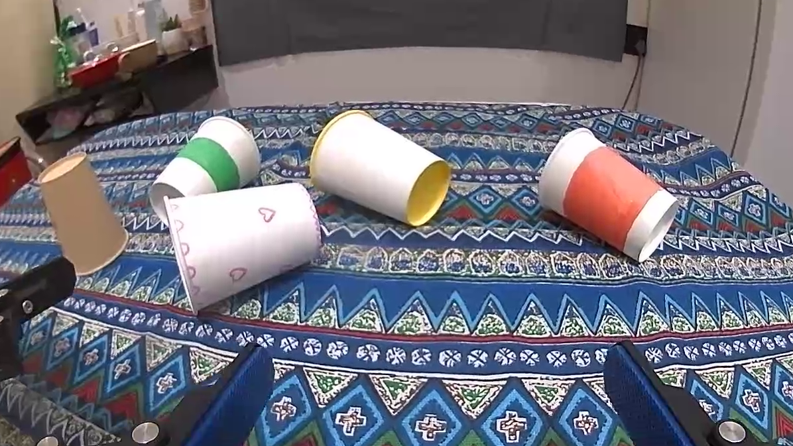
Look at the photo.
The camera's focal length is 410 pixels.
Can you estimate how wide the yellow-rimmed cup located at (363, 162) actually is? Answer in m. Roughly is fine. around 0.06 meters
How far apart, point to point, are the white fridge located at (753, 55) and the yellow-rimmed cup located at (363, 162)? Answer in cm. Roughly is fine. around 76 centimeters
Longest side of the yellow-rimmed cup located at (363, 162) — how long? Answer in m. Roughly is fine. around 0.11 meters
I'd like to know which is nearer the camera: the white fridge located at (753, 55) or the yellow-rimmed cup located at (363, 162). the yellow-rimmed cup
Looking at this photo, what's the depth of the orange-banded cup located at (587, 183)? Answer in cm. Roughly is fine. around 27 centimeters
